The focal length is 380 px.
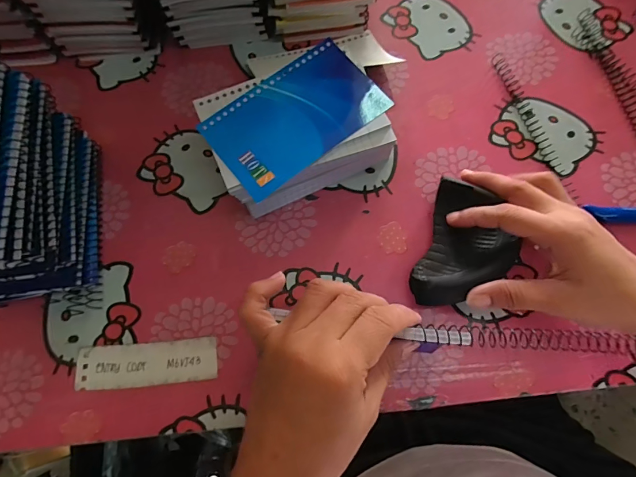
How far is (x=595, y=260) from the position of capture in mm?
234

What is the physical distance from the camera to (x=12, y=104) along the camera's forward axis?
0.782ft

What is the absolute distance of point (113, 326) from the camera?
297 millimetres

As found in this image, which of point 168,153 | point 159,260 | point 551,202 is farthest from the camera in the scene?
point 168,153

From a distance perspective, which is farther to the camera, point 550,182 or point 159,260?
point 159,260

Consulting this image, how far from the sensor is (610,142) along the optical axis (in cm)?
33.7

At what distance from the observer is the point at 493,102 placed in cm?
35.4

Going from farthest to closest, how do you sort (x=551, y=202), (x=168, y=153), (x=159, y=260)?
(x=168, y=153) > (x=159, y=260) > (x=551, y=202)

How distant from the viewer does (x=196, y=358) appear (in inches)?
11.38

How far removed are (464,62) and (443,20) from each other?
2.27 inches

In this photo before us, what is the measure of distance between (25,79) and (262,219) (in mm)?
188

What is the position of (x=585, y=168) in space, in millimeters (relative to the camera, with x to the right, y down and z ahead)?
(236, -62, 331)

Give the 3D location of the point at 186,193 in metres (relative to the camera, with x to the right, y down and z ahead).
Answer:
(-0.117, -0.040, 0.332)

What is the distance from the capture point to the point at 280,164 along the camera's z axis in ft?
0.901

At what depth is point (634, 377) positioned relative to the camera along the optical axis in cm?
28.0

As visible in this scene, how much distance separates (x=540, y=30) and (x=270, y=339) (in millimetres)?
403

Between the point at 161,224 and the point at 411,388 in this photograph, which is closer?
the point at 411,388

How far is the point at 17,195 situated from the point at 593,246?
1.188ft

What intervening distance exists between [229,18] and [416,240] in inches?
10.72

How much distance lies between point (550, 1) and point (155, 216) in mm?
449

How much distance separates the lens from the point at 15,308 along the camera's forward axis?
303 millimetres

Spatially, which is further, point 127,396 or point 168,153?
point 168,153

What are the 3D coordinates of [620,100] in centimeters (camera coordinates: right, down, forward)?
(28.1, -12.8, 34.9)
